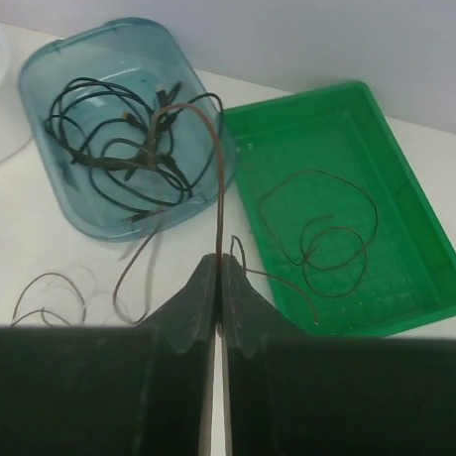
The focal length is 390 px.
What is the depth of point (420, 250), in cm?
55.3
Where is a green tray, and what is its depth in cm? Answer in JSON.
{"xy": [332, 129], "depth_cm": 65.1}
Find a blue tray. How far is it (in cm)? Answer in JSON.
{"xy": [134, 54], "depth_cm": 66.3}
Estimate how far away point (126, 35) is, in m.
0.645
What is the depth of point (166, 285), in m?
0.547
